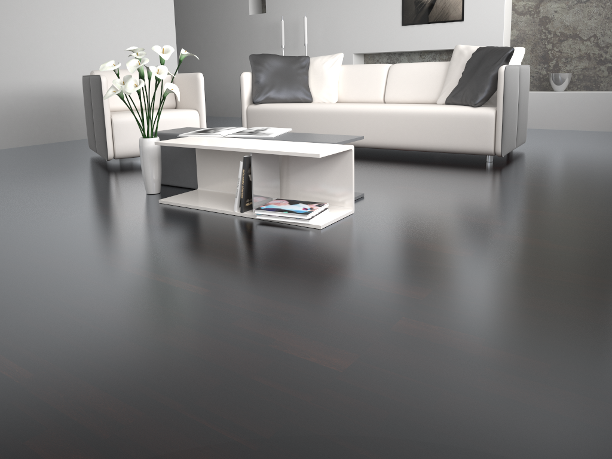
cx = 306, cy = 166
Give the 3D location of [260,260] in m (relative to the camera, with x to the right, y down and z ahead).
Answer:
(-0.16, 0.33, 1.82)

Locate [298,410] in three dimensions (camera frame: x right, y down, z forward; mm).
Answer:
(-14, 468, 1007)

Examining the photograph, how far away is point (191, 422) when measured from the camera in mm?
980

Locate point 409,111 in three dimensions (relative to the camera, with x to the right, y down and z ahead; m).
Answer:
(0.75, -0.40, 3.81)

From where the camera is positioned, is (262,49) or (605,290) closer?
(605,290)

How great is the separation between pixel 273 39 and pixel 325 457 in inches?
272

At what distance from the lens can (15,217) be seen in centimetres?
247

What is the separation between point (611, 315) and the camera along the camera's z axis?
1.36 metres

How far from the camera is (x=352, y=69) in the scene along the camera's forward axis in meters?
4.73

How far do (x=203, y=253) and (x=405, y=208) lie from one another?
1021 mm

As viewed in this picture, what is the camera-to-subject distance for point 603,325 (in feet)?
4.31

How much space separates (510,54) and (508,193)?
1232mm

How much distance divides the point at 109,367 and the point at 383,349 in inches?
24.4

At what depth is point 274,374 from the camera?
113 cm

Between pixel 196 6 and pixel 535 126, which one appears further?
pixel 196 6

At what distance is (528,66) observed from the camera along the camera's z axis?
408 centimetres

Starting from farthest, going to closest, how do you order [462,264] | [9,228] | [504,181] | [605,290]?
[504,181] → [9,228] → [462,264] → [605,290]

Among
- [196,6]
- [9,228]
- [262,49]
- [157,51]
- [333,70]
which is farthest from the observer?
[196,6]

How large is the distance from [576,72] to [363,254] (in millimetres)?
4712

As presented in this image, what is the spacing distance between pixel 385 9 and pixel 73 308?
5639mm

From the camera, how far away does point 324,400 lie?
3.40ft

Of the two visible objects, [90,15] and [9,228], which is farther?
[90,15]

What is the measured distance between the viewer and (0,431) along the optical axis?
3.18 ft
